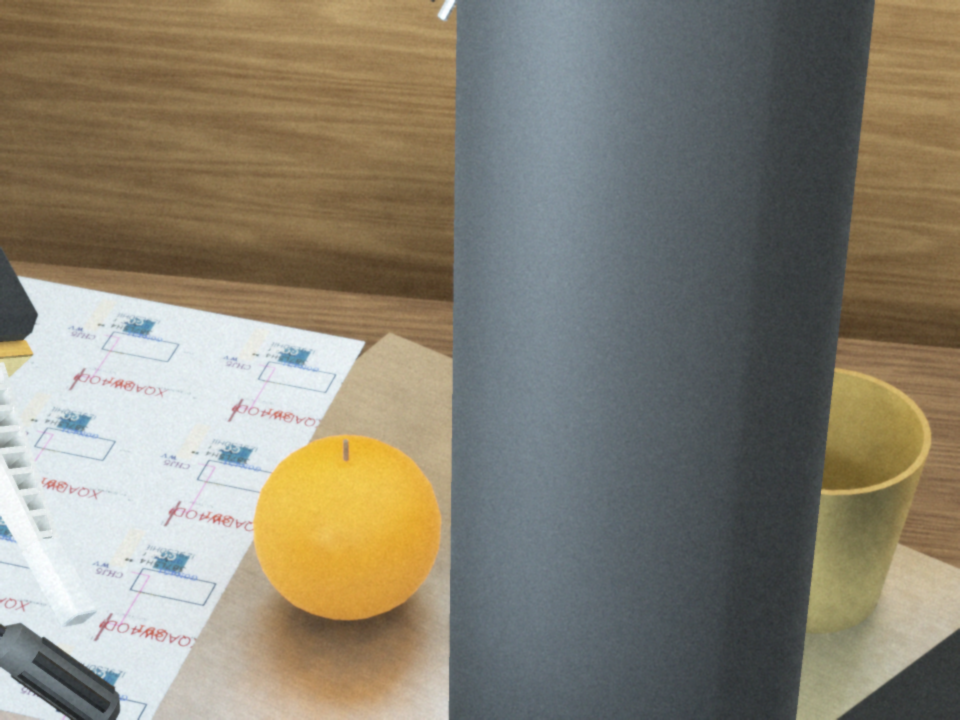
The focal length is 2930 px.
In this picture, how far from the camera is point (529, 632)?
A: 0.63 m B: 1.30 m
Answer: A
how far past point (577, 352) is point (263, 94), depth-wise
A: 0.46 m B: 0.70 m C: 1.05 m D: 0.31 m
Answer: C
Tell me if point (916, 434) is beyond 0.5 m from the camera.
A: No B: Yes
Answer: B
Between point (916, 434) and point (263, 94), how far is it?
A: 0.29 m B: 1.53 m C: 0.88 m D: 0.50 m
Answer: D
